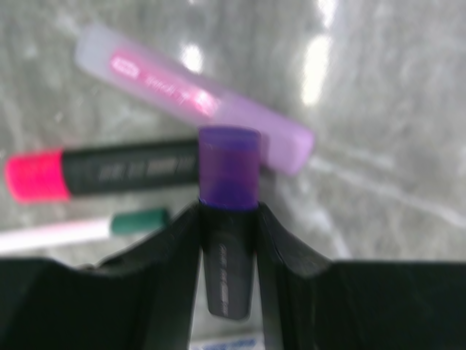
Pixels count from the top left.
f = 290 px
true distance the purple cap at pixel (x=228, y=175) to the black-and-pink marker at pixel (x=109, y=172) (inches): 2.6
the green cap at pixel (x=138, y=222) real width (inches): 0.4
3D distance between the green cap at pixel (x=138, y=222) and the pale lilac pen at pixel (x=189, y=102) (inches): 2.8
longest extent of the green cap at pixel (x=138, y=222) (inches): 1.3
